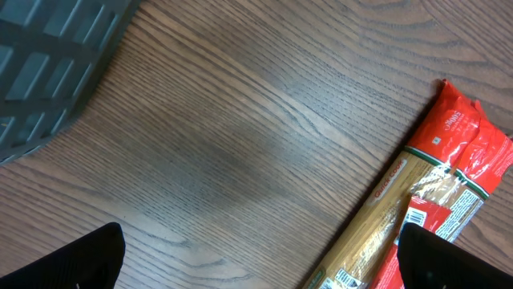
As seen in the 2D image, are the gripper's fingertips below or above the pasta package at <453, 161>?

Below.

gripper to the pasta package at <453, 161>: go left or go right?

right

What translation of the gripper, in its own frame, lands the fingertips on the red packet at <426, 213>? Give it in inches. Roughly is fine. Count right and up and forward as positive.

(5, -3, 4)

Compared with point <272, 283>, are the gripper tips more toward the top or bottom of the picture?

Top.

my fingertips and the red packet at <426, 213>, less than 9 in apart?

Yes.

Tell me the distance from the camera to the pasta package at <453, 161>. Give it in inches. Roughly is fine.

8

